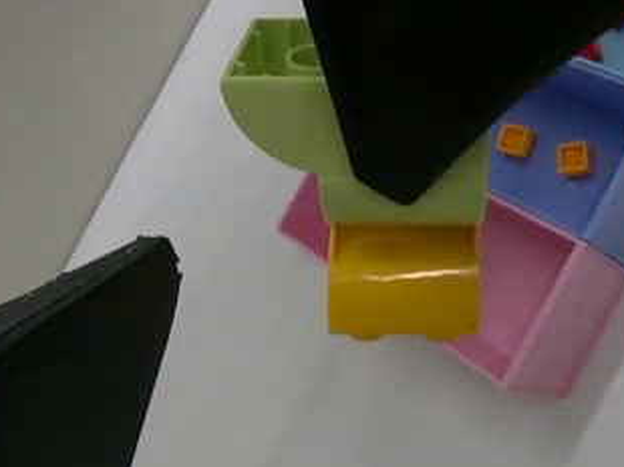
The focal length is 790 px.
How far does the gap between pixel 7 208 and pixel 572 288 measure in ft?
1.45

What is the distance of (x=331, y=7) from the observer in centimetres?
11.7

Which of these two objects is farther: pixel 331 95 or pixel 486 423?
pixel 486 423

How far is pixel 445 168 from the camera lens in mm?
132

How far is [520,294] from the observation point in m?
0.42

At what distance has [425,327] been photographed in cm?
16.3

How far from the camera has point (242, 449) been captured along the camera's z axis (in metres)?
0.52

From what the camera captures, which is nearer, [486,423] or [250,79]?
[250,79]

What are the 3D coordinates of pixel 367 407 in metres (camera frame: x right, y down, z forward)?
(0.033, 0.100, 0.465)

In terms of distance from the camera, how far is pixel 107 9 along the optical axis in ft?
1.96

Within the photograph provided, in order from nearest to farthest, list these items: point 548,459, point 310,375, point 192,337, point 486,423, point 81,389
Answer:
point 81,389 → point 548,459 → point 486,423 → point 310,375 → point 192,337

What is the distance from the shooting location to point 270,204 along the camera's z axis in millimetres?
552

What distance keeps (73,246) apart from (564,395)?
1.407 feet

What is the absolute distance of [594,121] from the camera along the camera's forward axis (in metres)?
0.41

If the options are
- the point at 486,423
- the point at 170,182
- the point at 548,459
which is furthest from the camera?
the point at 170,182

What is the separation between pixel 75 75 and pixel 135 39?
53 mm

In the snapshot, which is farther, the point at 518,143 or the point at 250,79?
the point at 518,143

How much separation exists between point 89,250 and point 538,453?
40.5cm

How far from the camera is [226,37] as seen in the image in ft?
2.06

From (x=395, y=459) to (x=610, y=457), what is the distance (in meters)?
0.12

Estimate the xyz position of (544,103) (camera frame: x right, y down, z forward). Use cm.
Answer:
(13.2, -7.4, 43.3)

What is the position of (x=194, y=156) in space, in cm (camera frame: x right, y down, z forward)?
(-8.7, -6.0, 61.3)

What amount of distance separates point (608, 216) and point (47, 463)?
0.910 feet
